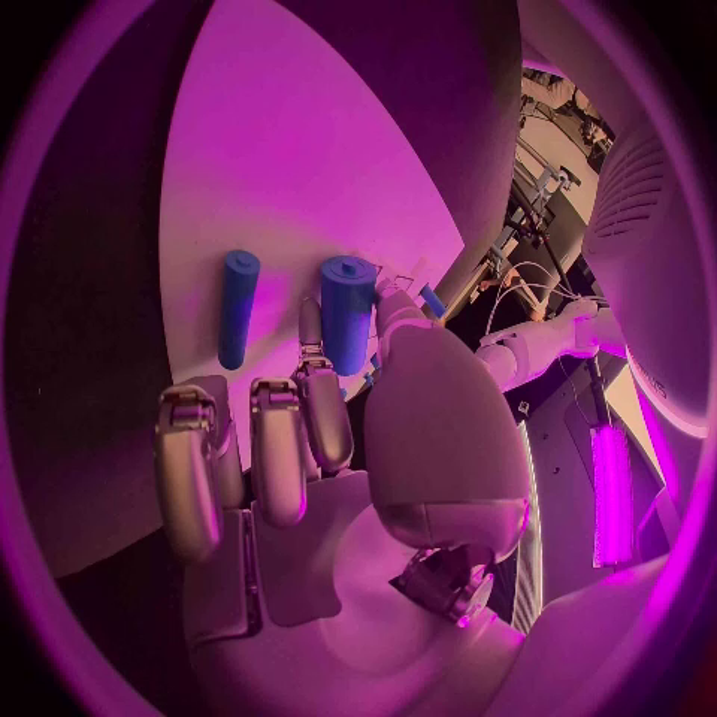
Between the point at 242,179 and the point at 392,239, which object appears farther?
the point at 392,239

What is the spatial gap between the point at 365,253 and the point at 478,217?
0.26 m

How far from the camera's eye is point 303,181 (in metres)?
0.07

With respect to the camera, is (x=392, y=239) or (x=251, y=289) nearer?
(x=251, y=289)

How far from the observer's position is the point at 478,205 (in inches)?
9.02

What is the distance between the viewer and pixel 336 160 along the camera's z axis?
0.244 ft

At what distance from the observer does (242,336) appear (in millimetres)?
84

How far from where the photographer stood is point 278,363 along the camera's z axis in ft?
0.50

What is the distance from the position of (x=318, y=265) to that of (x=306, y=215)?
31 millimetres

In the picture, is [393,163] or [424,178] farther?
[424,178]

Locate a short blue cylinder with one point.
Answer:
(347, 312)

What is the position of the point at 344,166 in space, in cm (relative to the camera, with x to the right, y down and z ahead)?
(-0.4, -7.2, 7.9)

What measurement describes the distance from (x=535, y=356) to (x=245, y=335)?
0.52 metres

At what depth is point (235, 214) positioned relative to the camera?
0.06 m

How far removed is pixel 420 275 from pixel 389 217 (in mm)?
133

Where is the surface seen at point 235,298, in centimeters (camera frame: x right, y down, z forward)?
(-4.6, -1.9, 7.0)

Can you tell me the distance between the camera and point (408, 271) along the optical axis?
0.689 feet

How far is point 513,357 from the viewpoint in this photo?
13.94 inches
